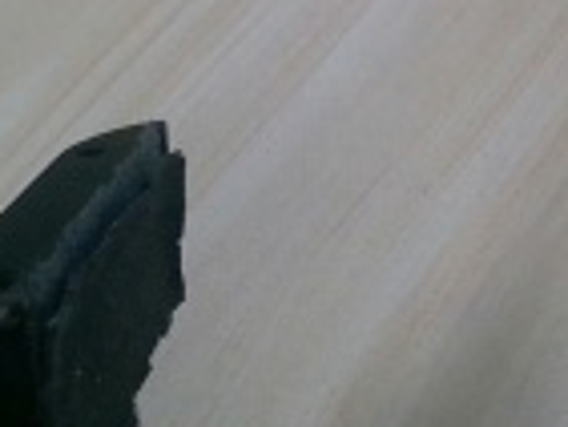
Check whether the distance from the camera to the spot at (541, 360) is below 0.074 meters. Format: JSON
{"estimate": false}
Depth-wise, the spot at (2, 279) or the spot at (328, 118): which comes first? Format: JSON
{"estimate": "spot at (2, 279)"}
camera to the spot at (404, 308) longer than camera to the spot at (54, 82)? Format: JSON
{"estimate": false}
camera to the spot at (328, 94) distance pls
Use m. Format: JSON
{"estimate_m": 0.181}
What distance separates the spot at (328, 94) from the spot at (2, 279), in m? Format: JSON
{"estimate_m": 0.117}
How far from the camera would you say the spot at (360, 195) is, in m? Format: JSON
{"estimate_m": 0.169}
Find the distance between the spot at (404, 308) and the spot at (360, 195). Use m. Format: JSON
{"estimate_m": 0.024}
